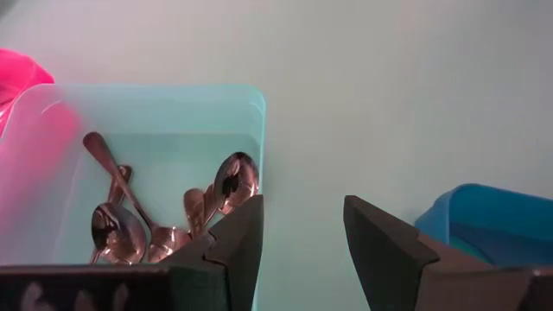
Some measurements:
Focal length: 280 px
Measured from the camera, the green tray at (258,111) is 0.237 m away.
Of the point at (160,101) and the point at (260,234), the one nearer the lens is the point at (260,234).
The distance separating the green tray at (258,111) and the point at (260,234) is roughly 0.157 m.
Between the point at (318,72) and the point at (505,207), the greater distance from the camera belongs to the point at (318,72).
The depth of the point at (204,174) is 0.253 m.
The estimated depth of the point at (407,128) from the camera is 0.269 m.
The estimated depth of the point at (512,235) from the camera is 0.231 m.
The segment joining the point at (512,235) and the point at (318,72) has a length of 0.225 m.
